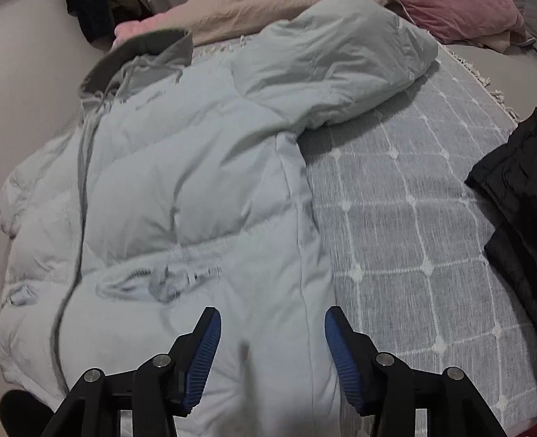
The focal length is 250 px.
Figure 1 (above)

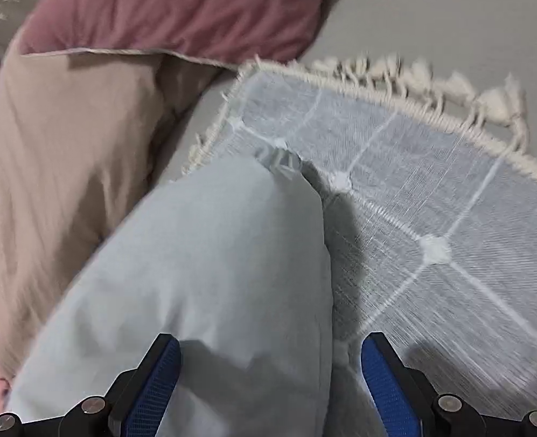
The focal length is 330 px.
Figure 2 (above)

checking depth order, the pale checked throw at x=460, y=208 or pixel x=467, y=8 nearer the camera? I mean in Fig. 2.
the pale checked throw at x=460, y=208
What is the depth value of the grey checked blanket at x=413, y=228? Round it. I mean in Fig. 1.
0.20 m
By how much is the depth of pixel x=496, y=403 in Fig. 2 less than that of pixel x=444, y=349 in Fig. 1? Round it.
0.04 m
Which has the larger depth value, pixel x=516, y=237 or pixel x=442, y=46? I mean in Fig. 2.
pixel x=442, y=46
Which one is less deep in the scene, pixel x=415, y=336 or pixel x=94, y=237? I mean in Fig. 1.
pixel x=415, y=336
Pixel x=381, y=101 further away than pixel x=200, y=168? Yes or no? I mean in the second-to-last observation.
yes
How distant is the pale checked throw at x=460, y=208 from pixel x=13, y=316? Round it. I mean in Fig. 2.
0.77 m
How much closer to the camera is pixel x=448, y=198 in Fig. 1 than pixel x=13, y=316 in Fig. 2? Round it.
0.32 m
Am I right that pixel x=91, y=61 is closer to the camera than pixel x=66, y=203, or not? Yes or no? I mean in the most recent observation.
yes
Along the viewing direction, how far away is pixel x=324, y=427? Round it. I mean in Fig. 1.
0.11 m
